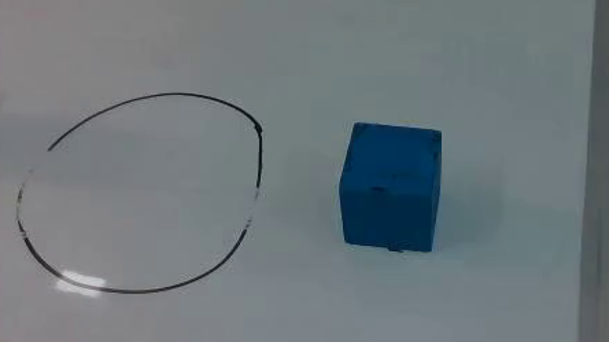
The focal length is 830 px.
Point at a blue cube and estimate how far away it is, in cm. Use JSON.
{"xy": [390, 187], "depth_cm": 43.0}
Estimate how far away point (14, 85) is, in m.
0.564
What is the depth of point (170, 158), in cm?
51.8
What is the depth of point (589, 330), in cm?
43.6
